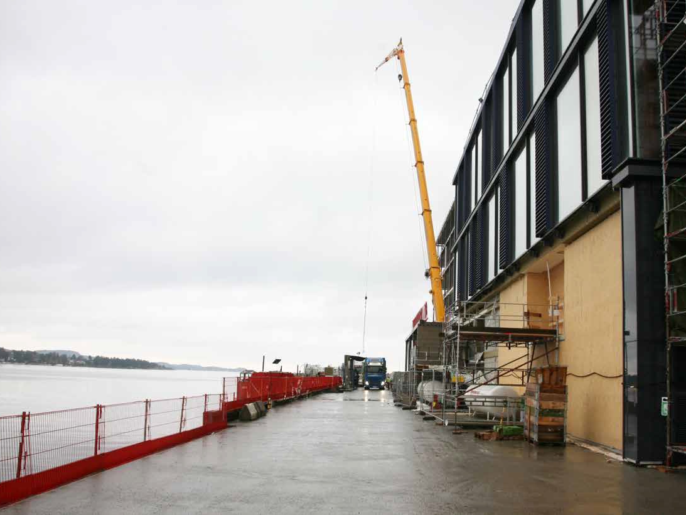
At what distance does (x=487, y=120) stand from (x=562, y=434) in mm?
21308

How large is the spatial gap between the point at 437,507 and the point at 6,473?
40.7ft

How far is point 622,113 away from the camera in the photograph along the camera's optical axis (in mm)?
17193

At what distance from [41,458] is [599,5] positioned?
70.1ft

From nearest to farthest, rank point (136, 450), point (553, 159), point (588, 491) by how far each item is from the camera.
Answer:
1. point (588, 491)
2. point (136, 450)
3. point (553, 159)

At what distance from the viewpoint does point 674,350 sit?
15.8 meters

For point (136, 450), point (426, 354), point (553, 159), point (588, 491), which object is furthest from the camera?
point (426, 354)

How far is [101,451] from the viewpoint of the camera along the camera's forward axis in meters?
17.7

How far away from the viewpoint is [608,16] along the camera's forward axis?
58.7 feet

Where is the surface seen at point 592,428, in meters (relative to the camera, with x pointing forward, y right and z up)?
(18.97, 7.32, -5.00)

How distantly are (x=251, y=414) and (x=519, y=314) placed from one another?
1251 centimetres

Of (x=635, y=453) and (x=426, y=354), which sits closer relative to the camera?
(x=635, y=453)

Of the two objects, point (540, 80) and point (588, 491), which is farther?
point (540, 80)

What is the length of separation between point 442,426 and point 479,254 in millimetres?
13736

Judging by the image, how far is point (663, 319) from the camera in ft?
51.7

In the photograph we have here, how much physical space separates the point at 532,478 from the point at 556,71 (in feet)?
48.5

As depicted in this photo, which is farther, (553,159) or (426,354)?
(426,354)

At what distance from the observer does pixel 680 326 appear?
1549cm

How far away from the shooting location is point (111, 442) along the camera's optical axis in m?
23.4

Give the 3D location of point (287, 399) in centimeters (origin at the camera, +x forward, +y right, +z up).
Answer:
(4046, -350, -891)

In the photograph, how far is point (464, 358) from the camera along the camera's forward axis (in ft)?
138

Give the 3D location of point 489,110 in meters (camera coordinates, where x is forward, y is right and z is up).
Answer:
(35.96, 8.14, 8.19)

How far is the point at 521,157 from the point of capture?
2780 cm
